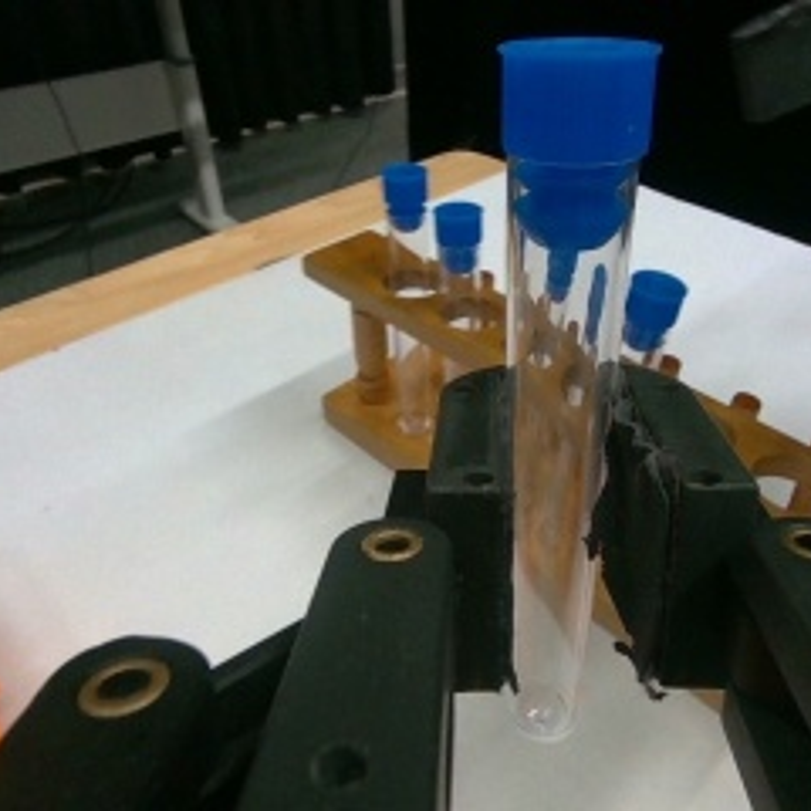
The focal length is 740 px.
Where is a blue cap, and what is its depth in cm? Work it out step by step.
Position in the image: (576, 92)
Edge pixels: (505, 101), (650, 101)
Size in pixels = 650 - 505 = 145 px
True size ≈ 1.3 cm
Distance from the camera = focal length × true size / size in pixels = 740 × 1.3 / 145 = 6.6 cm
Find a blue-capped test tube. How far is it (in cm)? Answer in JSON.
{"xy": [417, 373], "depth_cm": 29.9}
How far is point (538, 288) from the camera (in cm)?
7.3
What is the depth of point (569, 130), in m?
0.06
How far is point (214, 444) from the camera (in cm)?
32.7
